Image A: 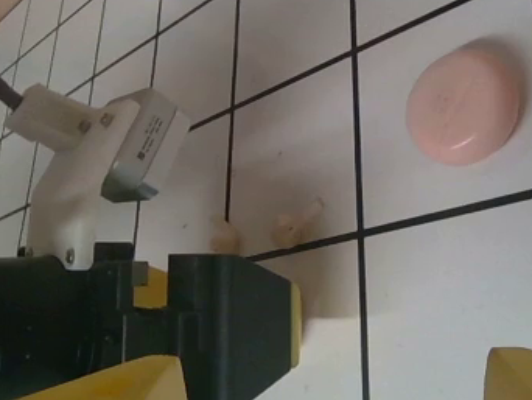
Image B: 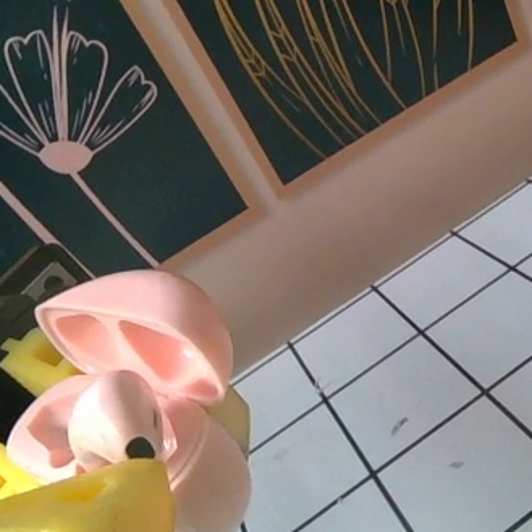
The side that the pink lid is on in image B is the left.
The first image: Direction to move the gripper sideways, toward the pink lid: right.
